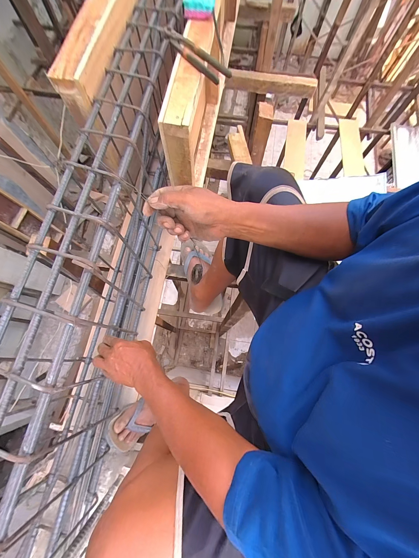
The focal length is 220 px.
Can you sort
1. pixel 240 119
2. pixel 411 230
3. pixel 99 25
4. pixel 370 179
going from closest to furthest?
1. pixel 411 230
2. pixel 99 25
3. pixel 370 179
4. pixel 240 119

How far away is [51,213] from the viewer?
0.45 metres

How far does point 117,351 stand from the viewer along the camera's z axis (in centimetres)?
44.9

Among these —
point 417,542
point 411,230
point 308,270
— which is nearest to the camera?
point 417,542

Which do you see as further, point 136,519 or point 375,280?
point 136,519

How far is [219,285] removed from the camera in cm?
64.7

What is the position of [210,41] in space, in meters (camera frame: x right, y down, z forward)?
(0.003, -0.670, 0.630)

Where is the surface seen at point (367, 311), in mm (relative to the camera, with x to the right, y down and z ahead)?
(158, 33, 224)

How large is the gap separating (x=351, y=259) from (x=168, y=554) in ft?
1.44

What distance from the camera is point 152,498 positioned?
12.54 inches

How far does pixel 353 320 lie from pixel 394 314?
43mm

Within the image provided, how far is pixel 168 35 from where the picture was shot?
0.57 m

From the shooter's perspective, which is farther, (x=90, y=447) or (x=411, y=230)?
(x=90, y=447)

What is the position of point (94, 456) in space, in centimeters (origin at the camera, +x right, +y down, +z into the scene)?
(-29.7, 45.9, 57.8)

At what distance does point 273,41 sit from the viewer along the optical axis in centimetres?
100.9

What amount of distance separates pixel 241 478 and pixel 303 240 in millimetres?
327

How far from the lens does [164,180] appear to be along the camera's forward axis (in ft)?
2.31

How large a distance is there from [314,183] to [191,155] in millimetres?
1776

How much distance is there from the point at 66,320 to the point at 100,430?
420 millimetres

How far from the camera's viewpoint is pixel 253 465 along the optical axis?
9.81 inches

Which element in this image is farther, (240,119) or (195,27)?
(240,119)

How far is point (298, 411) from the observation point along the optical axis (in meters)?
0.26

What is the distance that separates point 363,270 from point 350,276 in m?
0.02
